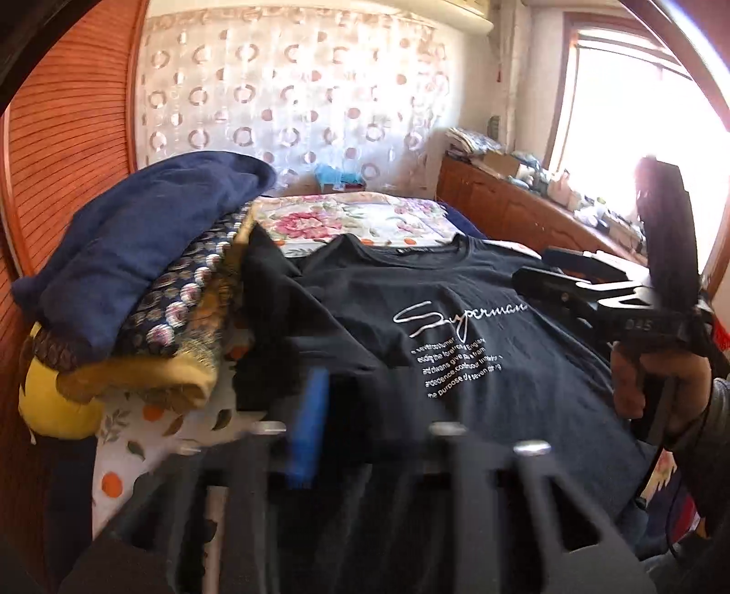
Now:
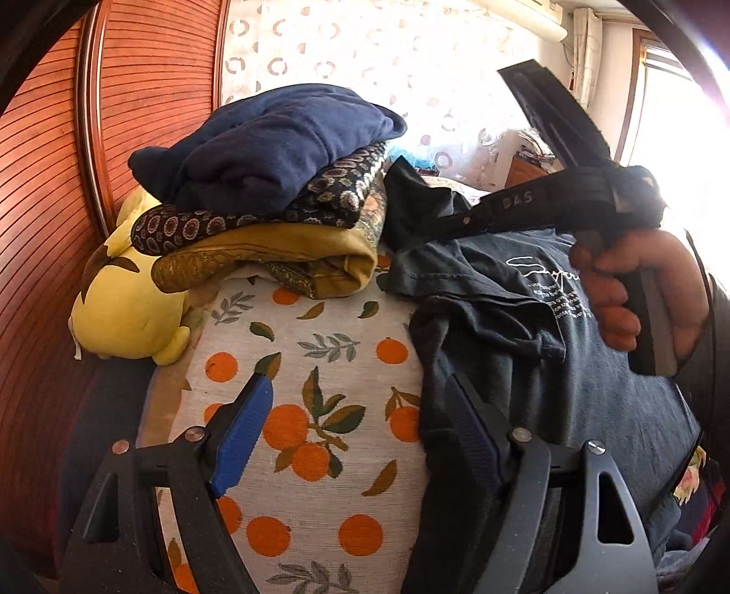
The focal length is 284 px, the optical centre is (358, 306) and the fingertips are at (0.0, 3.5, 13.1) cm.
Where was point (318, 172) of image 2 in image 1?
[137, 302]
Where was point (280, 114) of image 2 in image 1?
[85, 254]
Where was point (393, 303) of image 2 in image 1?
[242, 411]
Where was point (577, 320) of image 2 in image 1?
[478, 382]
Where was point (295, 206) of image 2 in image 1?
[125, 341]
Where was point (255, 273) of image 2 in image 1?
[125, 391]
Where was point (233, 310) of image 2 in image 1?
[115, 428]
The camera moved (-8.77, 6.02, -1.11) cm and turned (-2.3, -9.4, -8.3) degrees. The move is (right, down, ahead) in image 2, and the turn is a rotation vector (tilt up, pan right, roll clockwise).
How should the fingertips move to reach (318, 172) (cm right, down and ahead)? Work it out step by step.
Match in image 1: (137, 302)
Lens distortion: too large to triangulate
Depth by eye: about 17.3 cm
Right of the camera: about -2.6 cm
Down from the camera: about -8.9 cm
Offset = (right, down, depth) - fingertips = (-2.6, -8.9, 17.3) - (0.0, 3.5, 13.1) = (-2.6, -12.4, 4.2) cm
Between the fingers? no
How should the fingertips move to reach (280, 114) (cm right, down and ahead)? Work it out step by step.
Match in image 1: (85, 254)
Lens distortion: too large to triangulate
Depth by eye: about 14.0 cm
Right of the camera: about -4.7 cm
Down from the camera: about -11.8 cm
Offset = (right, down, depth) - fingertips = (-4.7, -11.8, 14.0) - (0.0, 3.5, 13.1) = (-4.7, -15.3, 0.9) cm
Between the fingers? no
